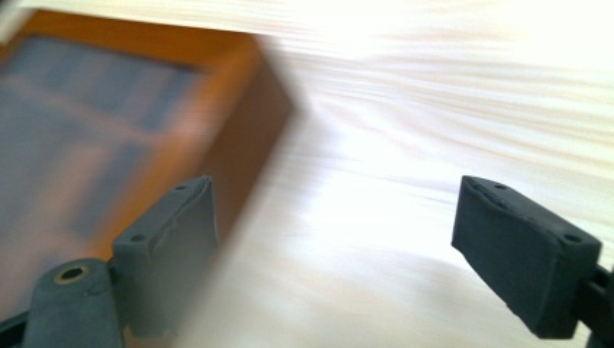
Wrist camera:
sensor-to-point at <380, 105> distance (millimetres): 184
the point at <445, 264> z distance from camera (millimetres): 143
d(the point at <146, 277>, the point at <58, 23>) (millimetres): 276
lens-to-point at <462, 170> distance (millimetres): 155
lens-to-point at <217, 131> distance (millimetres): 152
